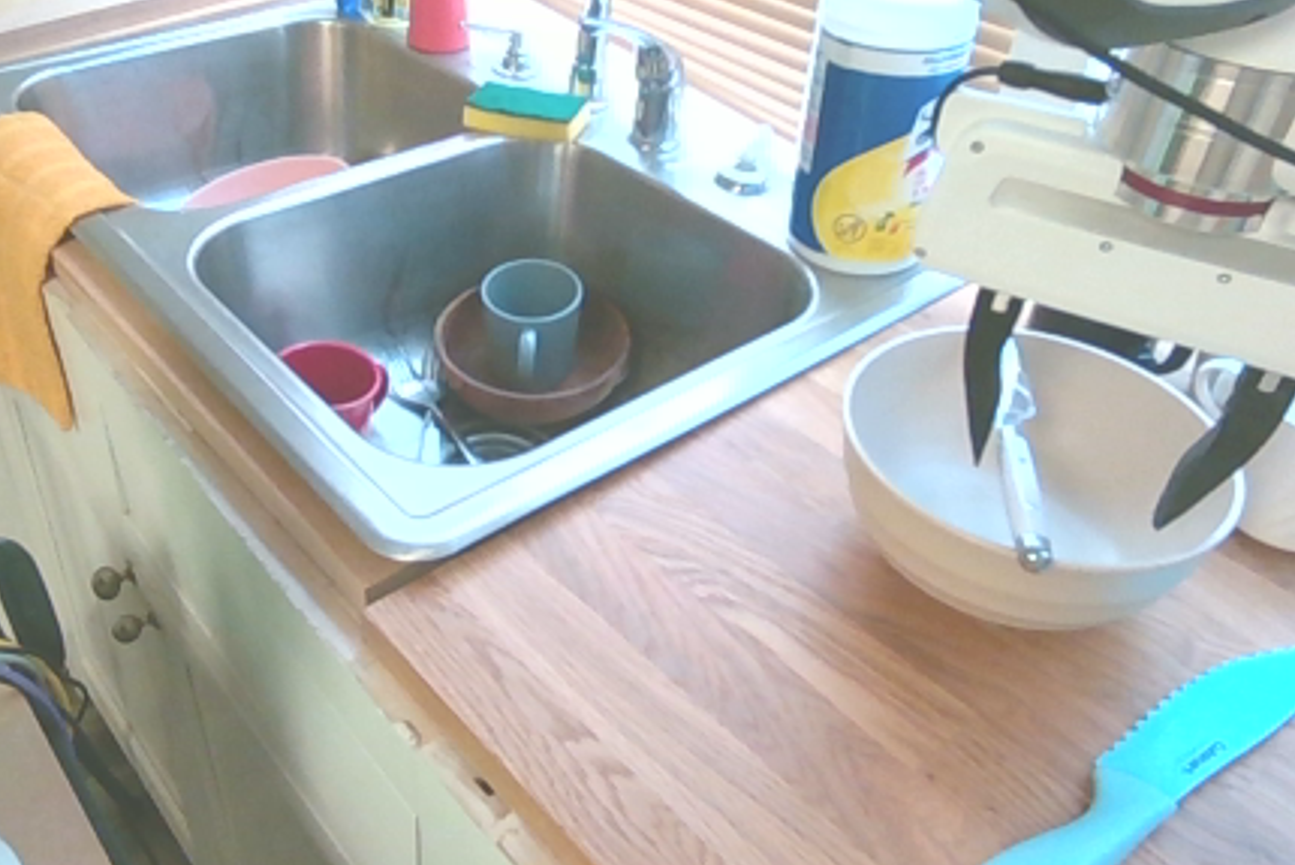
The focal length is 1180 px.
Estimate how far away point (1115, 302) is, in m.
0.491
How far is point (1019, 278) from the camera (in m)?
0.509
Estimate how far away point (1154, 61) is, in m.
0.429
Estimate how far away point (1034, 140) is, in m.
0.479
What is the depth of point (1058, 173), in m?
0.480
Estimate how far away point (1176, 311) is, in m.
0.480
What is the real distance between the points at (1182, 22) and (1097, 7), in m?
0.028
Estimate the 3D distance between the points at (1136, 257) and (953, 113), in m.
0.095
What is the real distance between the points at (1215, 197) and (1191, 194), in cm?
1.2
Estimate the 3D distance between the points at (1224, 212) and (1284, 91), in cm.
5.3
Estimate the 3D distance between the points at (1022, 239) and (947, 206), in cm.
3.4
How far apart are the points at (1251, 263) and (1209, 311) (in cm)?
2.4
